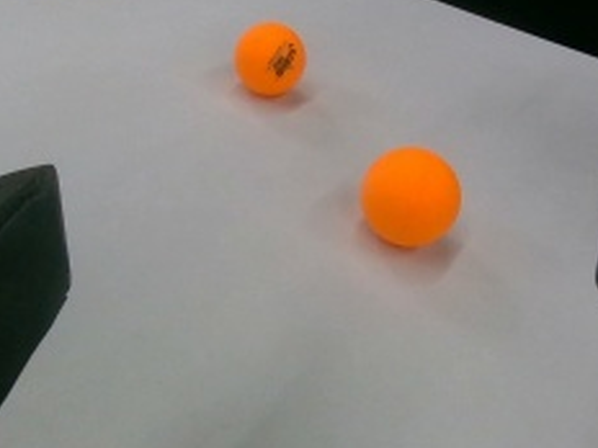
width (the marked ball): 3.8cm
